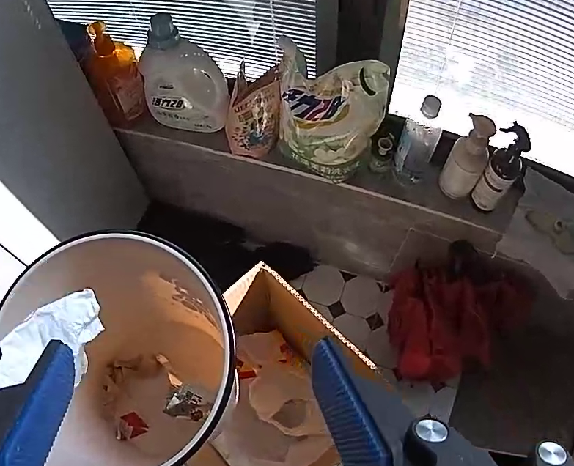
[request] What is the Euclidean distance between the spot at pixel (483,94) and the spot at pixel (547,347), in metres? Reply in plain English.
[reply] ~0.728 metres
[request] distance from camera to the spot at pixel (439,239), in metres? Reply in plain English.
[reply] The camera is 0.857 metres from the spot at pixel (439,239).
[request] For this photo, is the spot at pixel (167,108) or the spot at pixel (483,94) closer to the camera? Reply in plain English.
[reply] I'd say the spot at pixel (483,94).
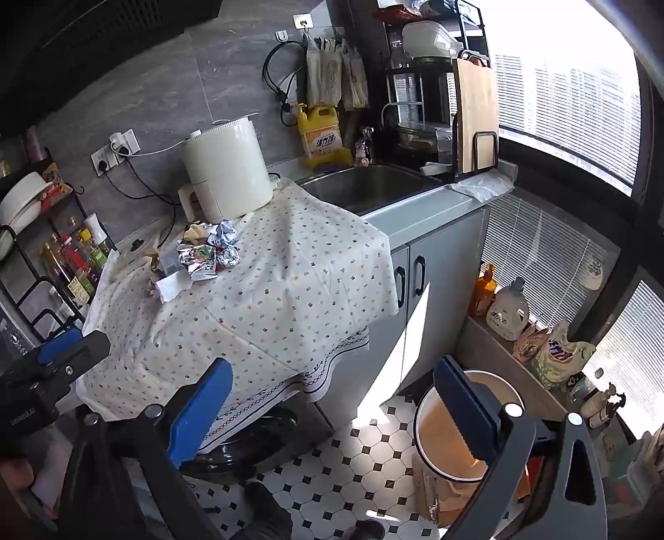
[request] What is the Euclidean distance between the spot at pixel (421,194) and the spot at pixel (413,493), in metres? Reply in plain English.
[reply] ~1.111 metres
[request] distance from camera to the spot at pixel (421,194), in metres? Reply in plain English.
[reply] The camera is 0.560 metres from the spot at pixel (421,194).
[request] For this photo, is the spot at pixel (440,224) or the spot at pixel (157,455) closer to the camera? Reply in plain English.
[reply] I'd say the spot at pixel (157,455).
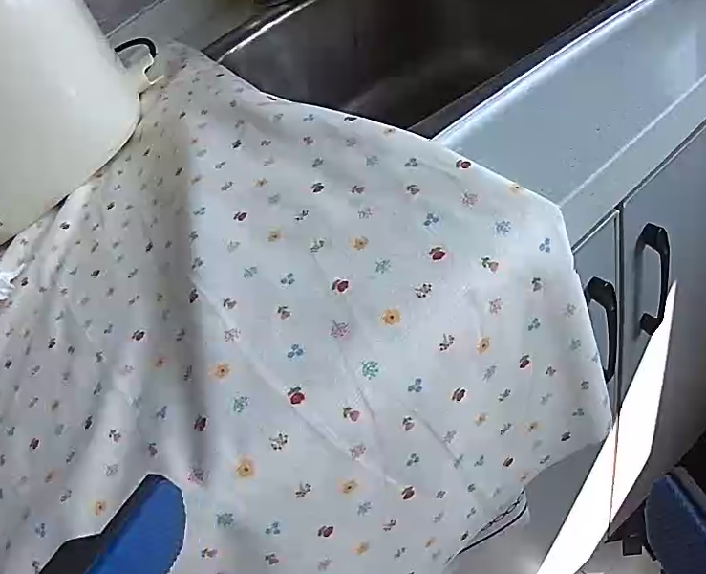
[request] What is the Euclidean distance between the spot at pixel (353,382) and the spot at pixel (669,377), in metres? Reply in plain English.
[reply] ~0.483 metres
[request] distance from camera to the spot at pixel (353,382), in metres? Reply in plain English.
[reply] The camera is 0.243 metres from the spot at pixel (353,382).
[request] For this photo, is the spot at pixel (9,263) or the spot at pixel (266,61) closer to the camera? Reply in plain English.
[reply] I'd say the spot at pixel (9,263).
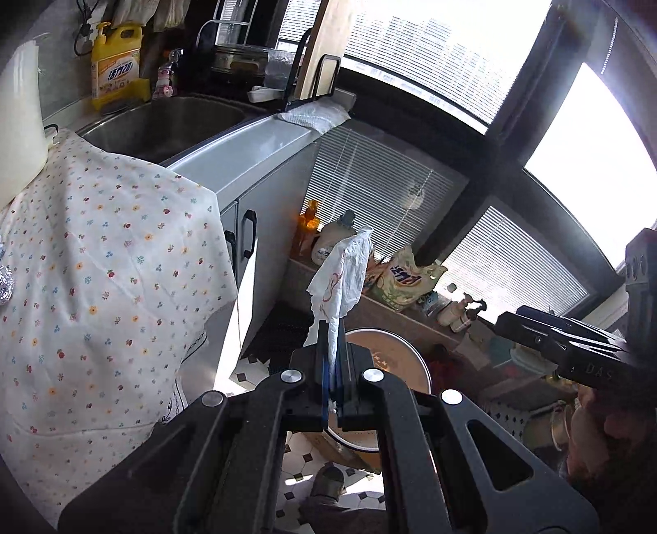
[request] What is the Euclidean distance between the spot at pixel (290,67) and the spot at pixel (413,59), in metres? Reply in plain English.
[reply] ~0.358 metres
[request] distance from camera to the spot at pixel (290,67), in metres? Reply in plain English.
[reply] The camera is 0.399 metres from the spot at pixel (290,67).
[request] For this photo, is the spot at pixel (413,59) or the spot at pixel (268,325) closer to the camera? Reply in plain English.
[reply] I'd say the spot at pixel (413,59).
